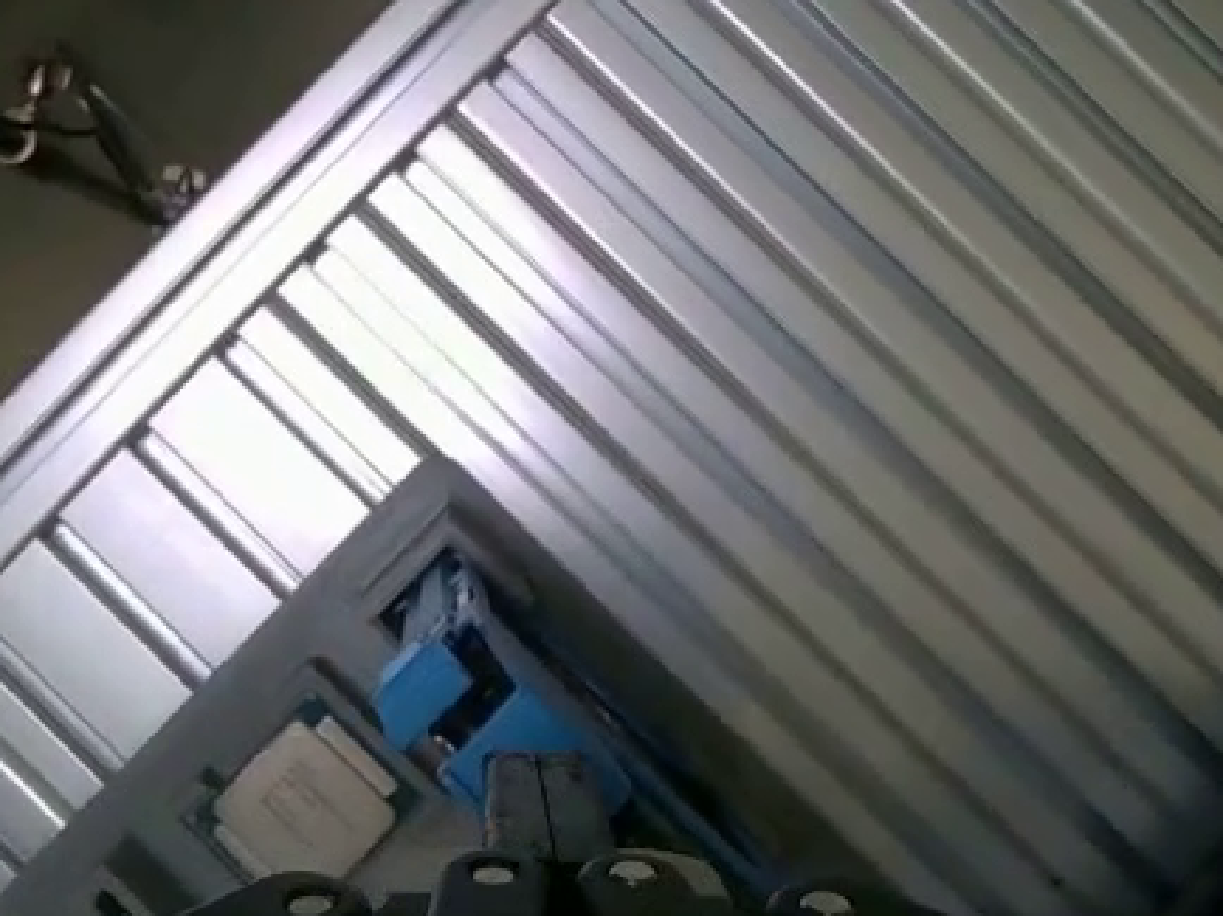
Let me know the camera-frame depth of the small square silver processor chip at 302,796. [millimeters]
About 319 millimeters.
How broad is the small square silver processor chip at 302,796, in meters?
About 0.049 meters.
